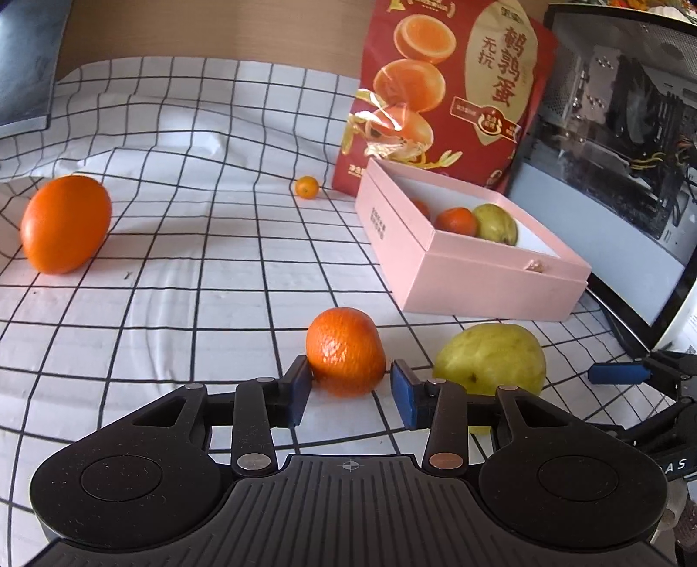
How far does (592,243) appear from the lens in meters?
0.33

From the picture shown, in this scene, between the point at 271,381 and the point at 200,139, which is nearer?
the point at 271,381

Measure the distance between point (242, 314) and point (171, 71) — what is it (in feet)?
1.25

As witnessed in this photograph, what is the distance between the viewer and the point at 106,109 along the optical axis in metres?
0.28

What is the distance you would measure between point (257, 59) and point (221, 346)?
15.50 inches

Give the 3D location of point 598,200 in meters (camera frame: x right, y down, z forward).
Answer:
(0.345, -0.119, 0.340)

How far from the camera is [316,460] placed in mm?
61

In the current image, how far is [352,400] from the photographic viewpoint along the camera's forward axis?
166mm

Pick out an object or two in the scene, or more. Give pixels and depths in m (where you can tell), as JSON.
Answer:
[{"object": "green pear-like fruit", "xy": [492, 362], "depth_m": 0.141}, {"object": "small orange", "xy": [346, 358], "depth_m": 0.136}, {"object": "cloth", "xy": [196, 262], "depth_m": 0.232}, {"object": "red snack bag", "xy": [458, 87], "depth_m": 0.342}, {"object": "glass-sided computer case", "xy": [610, 153]}, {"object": "pink box", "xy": [479, 262], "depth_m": 0.226}]

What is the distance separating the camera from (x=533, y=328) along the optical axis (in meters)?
0.27

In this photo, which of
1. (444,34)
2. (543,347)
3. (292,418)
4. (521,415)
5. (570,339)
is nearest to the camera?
(521,415)

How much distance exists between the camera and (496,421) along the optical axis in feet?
0.28

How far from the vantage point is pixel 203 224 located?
282mm

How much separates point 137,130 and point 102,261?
0.22 m

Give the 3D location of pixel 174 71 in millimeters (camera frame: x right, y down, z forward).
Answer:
(-240, -295, 326)

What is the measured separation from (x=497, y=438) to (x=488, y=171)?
415 millimetres

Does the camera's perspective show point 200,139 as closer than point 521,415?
No

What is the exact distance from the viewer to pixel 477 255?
22.3 centimetres
